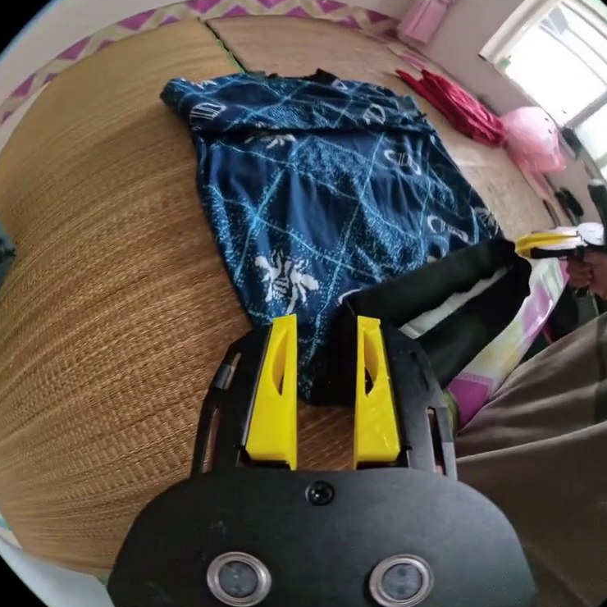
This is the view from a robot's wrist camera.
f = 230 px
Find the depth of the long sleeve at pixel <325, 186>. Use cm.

approximately 28.5 cm

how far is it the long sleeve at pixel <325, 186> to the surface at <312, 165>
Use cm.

approximately 3.9 cm

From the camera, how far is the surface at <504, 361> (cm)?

approximately 28.4 cm

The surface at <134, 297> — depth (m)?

approximately 0.213 m

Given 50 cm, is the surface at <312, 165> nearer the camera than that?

yes

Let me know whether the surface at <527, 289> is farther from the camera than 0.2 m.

yes

